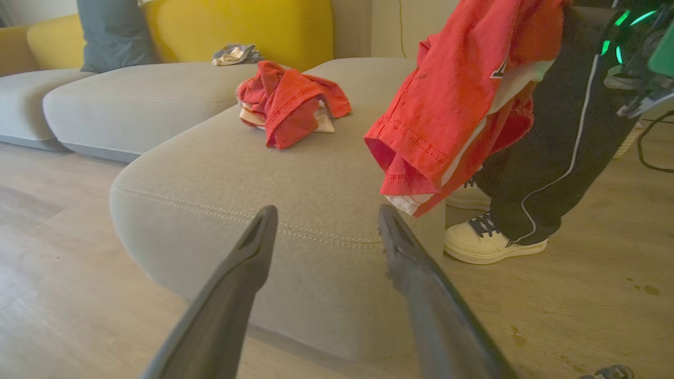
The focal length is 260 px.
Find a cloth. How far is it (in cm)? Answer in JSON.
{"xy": [281, 95], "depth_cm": 37.1}
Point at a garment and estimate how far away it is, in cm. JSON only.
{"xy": [537, 177], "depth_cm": 51.3}
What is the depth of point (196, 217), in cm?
34.8
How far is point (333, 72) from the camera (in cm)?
83.9
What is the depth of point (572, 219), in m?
0.756
